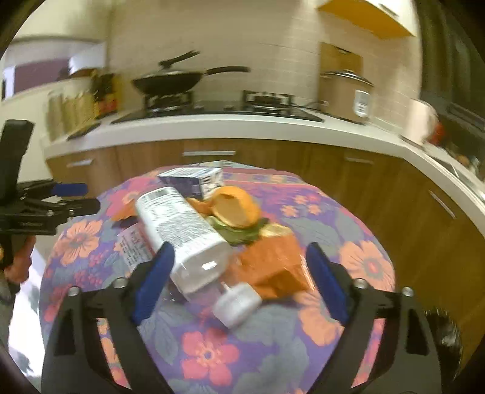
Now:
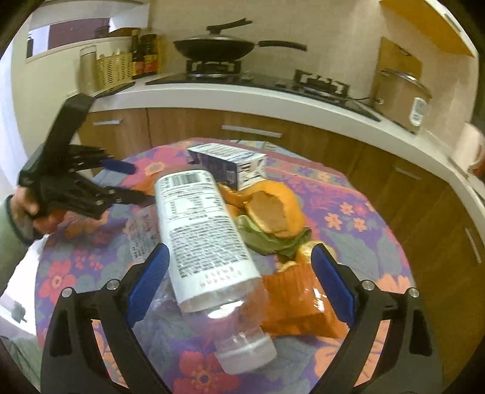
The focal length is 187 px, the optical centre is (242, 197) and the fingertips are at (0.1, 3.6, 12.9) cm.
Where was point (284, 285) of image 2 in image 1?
[251, 256]
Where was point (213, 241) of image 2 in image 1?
[188, 226]
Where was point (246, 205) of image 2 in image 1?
[212, 209]
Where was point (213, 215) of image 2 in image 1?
[184, 210]
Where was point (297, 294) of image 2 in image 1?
[263, 260]
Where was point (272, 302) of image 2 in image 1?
[246, 271]
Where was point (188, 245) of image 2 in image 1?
[171, 232]
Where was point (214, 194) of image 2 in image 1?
[182, 199]
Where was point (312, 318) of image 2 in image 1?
[281, 277]
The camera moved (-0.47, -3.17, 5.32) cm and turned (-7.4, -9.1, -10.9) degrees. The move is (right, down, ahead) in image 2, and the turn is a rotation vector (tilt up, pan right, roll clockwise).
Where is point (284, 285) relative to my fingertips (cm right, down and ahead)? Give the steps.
Match in image 1: (251, 256)
Lens distortion: too large to triangulate
Estimated depth ~ 14.1 cm
Right of the camera ~ 3.6 cm
Down from the camera ~ 7.4 cm
From the fingertips = (right, down, depth) - fingertips = (3.6, 7.4, 14.1) - (0.1, 3.6, 12.9) = (3.5, 3.8, 1.2) cm
Between the fingers? no
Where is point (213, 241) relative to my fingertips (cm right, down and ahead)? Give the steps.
Match in image 1: (188, 226)
Lens distortion: small
Without the rotation = (188, 226) rotated by (7.4, 9.1, 10.9) degrees = (217, 194)
Disparity in y = 194 - 241 = -47 px
Pixels from centre = 194 - 197 = -3 px
Depth = (focal length * move down - pixels from centre * move ahead) / disparity = (187 * (-3.17) - (-3) * 5.32) / (-47) = (-592.79 - (-15.96)) / (-47) = -576.83 / (-47) = 12.3 cm
Right of the camera = (x - centre x) * depth / focal length = (213 - 242) * 12.3 / 187 = -1.9 cm
Down from the camera = (y - centre y) * depth / focal length = (241 - 197) * 12.3 / 187 = 2.9 cm
From the fingertips = (right, down, depth) - fingertips = (-1.9, 2.9, 12.3) - (0.1, 3.6, 12.9) = (-2.0, -0.7, -0.6) cm
Between the fingers? maybe
